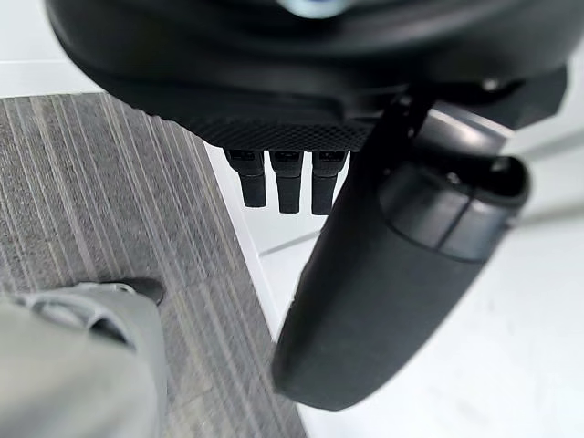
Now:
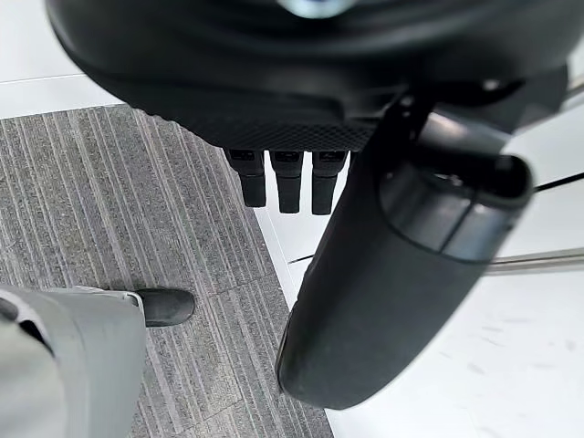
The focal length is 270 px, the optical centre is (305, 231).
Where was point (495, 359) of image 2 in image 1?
hidden
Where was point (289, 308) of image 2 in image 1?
[261, 302]
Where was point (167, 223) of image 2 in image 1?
[134, 214]
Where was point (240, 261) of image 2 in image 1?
[210, 254]
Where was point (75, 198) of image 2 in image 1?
[36, 186]
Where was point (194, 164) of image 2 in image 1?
[164, 156]
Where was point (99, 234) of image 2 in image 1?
[60, 224]
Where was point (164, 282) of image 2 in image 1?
[131, 274]
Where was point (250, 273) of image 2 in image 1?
[221, 266]
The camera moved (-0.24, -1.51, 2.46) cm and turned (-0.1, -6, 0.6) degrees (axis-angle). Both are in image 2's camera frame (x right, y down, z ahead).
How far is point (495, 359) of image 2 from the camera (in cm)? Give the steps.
Match in image 1: hidden, so can't triangulate
Depth by eye ≈ 18.3 cm
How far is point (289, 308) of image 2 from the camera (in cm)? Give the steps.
Match in image 1: (261, 302)
Lens distortion: small
With the camera's turn undone = (261, 302) rotated by (0.1, 6, -0.6) degrees = (290, 301)
Shift in y = 301 - 308 = -7 px, too small to triangulate
Depth by eye ≈ 60.0 cm
